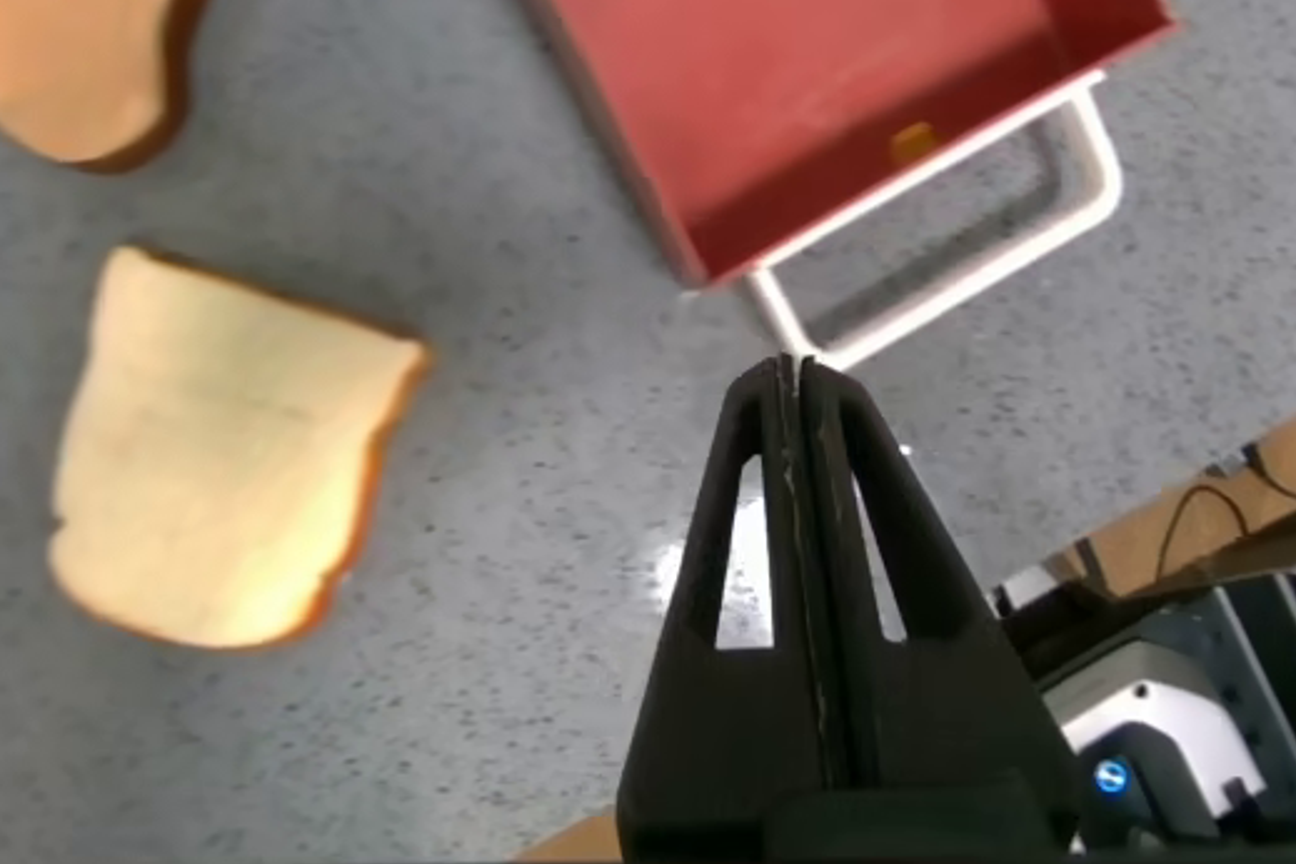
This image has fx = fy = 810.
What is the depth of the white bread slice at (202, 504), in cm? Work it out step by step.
Physical span ≈ 12.9 cm
Endpoints: (158, 638), (271, 299)
Span in pixels = √((271 − 158)² + (638 − 299)²) = 357 px
Distance from the camera = focal length × physical span / span in pixels = 810 × 12.9 / 357 = 29.3 cm
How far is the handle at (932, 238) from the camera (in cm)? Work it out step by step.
Physical span ≈ 15.2 cm
Endpoints: (775, 330), (1108, 137)
Span in pixels = √((1108 − 775)² + (330 − 137)²) = 385 px
Distance from the camera = focal length × physical span / span in pixels = 810 × 15.2 / 385 = 32.0 cm
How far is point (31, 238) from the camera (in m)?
0.287
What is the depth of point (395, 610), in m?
0.319
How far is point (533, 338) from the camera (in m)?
0.319
